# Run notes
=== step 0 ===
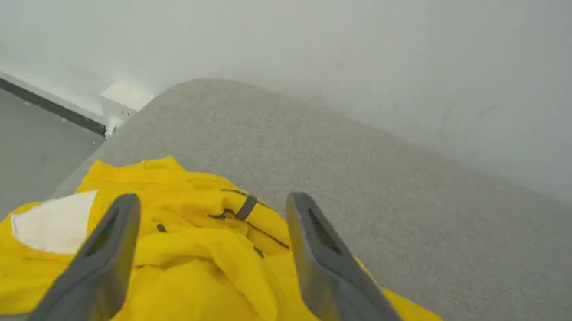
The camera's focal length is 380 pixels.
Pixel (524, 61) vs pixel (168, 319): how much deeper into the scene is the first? 285 millimetres
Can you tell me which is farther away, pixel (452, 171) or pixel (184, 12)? Pixel (184, 12)
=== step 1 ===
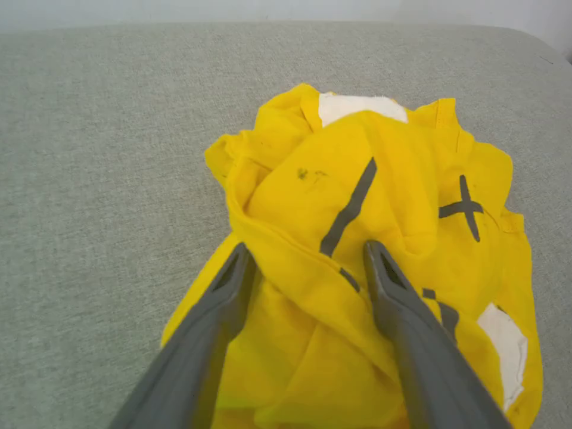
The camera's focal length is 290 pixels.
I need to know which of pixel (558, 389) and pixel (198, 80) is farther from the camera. Pixel (198, 80)
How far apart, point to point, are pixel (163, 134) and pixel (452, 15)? 548 millimetres
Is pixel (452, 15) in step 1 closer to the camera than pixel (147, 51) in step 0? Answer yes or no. Yes
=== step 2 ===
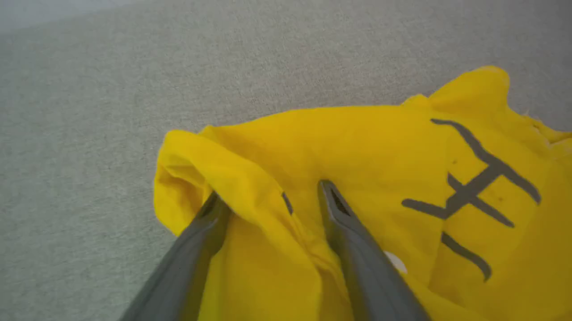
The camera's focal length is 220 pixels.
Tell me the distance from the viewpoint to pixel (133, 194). 134 millimetres
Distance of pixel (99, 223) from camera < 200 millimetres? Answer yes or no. Yes
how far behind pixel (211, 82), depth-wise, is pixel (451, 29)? 39 millimetres
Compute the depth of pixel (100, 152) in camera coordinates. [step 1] 180 millimetres
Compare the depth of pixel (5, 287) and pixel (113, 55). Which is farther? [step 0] Pixel (113, 55)
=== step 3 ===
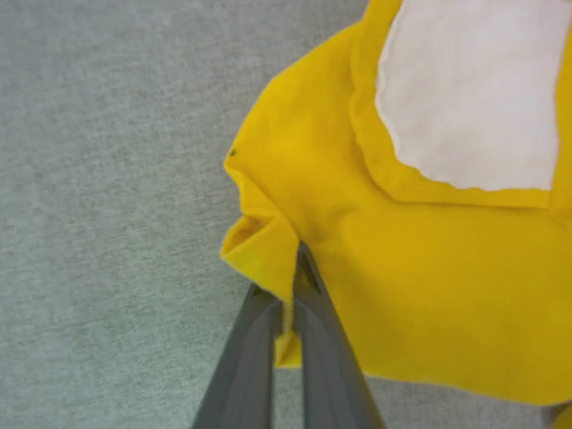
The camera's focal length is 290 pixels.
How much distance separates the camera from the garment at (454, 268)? 99 millimetres
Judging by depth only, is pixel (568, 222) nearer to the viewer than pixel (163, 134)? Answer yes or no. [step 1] No
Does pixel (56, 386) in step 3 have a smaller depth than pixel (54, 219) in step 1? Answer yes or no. Yes
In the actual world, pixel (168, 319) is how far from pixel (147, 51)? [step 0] 577 millimetres
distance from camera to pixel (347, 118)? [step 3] 100 millimetres
